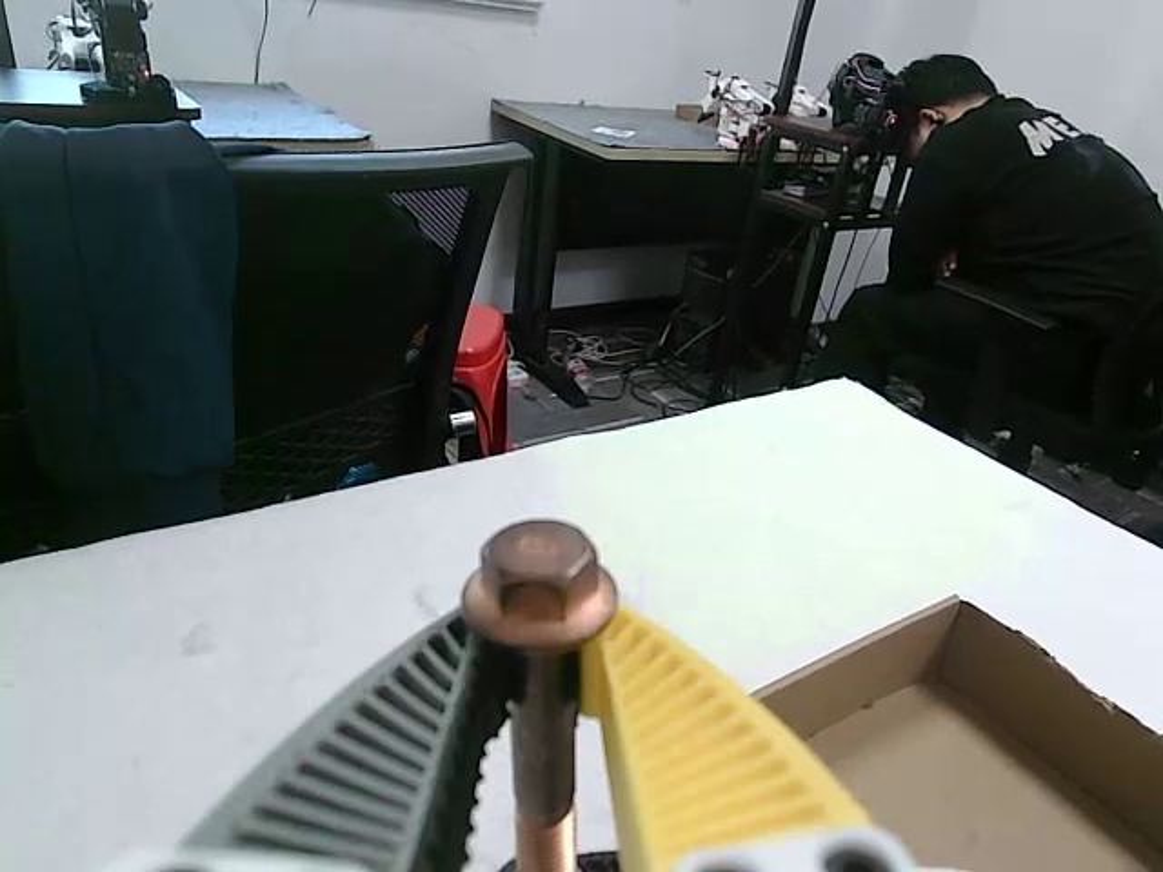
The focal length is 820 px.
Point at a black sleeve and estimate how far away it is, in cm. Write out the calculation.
Position in the image: (934, 204)
Endpoints: (906, 293), (945, 170)
Size in the image = sqrt((945 - 906)^2 + (293 - 170)^2) = 129 px
Actual size ≈ 24.9 cm
Distance = focal length * actual size / size in the image = 820 * 24.9 / 129 = 158.3 cm
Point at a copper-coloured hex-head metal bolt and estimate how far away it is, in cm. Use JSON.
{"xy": [538, 598], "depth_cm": 11.1}
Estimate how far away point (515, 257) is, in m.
2.505
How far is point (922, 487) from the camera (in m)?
0.640
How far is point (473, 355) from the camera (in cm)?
155.6
